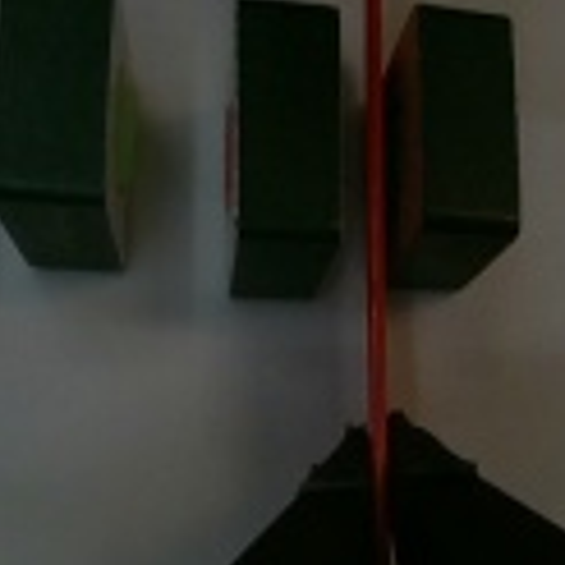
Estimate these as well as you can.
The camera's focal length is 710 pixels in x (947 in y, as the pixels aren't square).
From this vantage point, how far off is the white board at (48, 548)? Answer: 14.6 cm.
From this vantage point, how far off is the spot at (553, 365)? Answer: 15.9 cm.
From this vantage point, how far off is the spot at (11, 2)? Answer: 13.0 cm.
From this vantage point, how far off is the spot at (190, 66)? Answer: 17.0 cm.
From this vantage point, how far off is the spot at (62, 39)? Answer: 12.9 cm.
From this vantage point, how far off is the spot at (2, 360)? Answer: 15.4 cm.
